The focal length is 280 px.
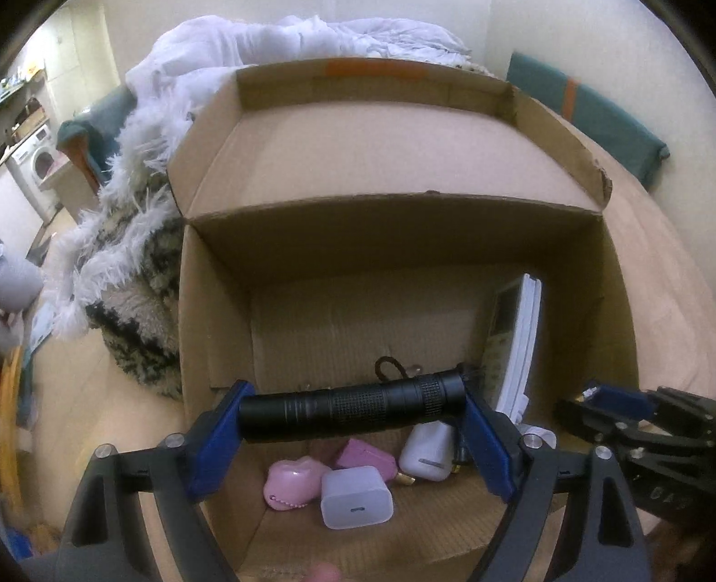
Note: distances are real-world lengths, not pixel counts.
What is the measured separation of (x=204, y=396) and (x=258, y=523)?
9.9 cm

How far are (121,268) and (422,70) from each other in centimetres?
32.9

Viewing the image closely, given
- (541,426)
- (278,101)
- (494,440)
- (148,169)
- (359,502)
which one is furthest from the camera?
(278,101)

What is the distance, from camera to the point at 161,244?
0.166 m

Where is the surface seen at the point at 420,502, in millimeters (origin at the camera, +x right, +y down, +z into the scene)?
(43, 142, 146)

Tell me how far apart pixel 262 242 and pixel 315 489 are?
16.6 centimetres

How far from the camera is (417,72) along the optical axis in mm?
211

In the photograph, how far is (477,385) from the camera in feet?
0.634

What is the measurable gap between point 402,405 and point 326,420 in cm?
2.8

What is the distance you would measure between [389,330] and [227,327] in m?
0.120

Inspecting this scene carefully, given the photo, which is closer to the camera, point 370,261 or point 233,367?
point 233,367

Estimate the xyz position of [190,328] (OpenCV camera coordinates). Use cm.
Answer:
(-7.7, 1.7, 11.1)

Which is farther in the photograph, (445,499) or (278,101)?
(278,101)

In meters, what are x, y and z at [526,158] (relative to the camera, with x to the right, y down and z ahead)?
(0.134, -0.108, 0.176)

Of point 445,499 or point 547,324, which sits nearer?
point 445,499

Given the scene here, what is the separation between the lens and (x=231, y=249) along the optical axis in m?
0.148

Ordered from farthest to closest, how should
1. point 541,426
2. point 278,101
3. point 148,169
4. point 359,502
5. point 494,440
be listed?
point 278,101 → point 541,426 → point 148,169 → point 359,502 → point 494,440

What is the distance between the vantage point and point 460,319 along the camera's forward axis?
0.726ft

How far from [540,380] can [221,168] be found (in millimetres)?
304

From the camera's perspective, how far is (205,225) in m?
0.122

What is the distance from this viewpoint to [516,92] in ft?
0.694

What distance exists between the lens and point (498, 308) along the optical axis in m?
0.220

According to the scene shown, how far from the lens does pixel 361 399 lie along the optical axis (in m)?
0.097
